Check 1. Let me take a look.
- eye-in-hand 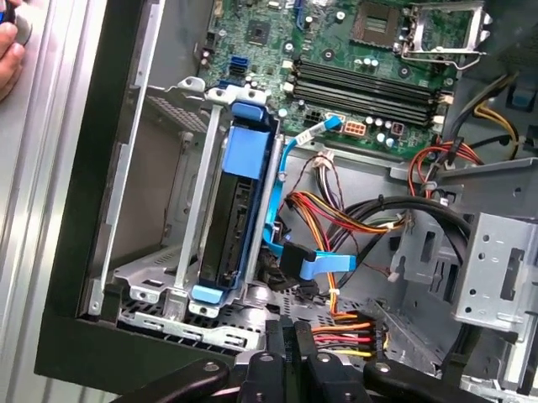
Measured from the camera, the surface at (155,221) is 296 millimeters away.
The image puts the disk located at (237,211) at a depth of 191 millimeters.
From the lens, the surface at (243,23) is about 323 millimeters away.
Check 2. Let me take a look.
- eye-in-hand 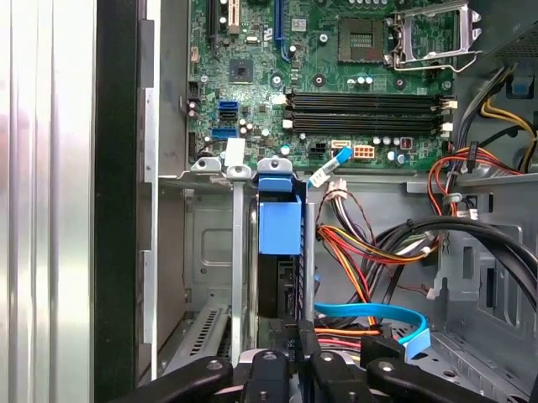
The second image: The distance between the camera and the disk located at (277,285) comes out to 172 millimeters.
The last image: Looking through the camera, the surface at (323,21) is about 305 millimeters away.
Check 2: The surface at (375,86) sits 305 millimeters from the camera.
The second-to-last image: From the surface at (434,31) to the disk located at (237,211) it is 276 millimeters.
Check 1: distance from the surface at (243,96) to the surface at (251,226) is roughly 73 millimeters
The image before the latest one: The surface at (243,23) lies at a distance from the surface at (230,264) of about 249 millimeters.
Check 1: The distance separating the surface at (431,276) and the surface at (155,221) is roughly 244 millimeters.
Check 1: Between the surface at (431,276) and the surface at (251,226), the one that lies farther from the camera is the surface at (431,276).
